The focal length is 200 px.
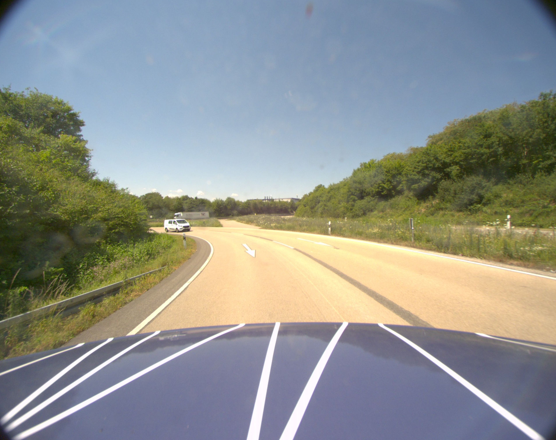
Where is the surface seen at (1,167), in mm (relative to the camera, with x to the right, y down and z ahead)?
(-7627, -1437, 5560)

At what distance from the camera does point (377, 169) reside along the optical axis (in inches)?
1683

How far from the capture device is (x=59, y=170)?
11743mm

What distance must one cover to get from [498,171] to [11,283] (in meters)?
37.8

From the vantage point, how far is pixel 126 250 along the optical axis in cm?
958

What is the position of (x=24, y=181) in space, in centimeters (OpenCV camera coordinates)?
(-778, -116, 619)

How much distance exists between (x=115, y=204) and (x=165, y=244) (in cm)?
377

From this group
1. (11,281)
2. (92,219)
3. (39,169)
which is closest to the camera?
(11,281)

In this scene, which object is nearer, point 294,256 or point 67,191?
point 294,256

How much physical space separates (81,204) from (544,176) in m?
35.7

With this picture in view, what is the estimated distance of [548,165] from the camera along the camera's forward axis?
64.6 feet

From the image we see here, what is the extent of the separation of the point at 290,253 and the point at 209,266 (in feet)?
11.9

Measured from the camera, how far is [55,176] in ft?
29.4

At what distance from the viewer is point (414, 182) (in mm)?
33211

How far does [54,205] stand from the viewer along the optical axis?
7425 mm

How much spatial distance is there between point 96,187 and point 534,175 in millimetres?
38343

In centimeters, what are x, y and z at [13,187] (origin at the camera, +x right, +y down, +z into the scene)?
(-769, -92, 586)

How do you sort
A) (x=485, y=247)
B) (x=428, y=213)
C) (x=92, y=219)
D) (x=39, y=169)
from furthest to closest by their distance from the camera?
(x=428, y=213)
(x=39, y=169)
(x=92, y=219)
(x=485, y=247)

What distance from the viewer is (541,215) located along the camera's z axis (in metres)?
16.5

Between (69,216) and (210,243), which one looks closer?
(69,216)

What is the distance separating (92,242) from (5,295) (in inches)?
197

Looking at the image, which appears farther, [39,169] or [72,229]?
[39,169]

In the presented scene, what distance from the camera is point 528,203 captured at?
694 inches
